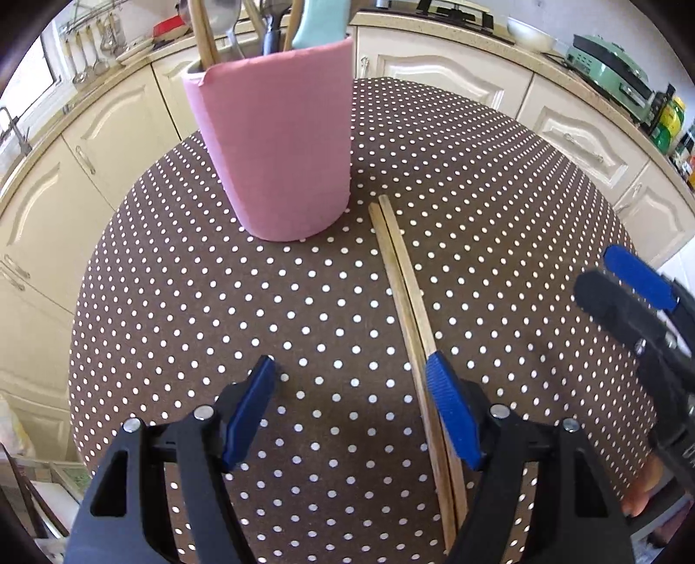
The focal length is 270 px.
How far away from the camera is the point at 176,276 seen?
0.145 metres

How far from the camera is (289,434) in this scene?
110 mm

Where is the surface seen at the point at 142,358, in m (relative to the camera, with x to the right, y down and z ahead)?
(-0.124, 0.041, 0.121)

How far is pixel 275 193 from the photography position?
0.118 metres

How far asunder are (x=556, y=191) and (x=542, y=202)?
0.038m

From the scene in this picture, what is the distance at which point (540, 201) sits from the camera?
0.592 ft

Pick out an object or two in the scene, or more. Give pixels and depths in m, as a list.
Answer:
- brown polka-dot table [216,303]: 0.137 m
- pink utensil cup [278,143]: 0.092 m

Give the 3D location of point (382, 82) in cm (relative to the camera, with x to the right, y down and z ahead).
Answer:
(4.3, -27.4, 27.2)

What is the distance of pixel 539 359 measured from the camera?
12.4 cm

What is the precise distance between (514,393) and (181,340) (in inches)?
7.31

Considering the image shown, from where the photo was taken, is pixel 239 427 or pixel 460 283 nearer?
pixel 239 427

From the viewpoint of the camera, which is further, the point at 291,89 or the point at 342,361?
the point at 342,361

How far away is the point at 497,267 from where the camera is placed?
0.150 metres

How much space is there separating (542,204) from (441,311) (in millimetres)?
153

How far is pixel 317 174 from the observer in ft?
0.386

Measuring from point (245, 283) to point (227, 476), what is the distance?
10.6 centimetres

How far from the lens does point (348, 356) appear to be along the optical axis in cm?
12.7
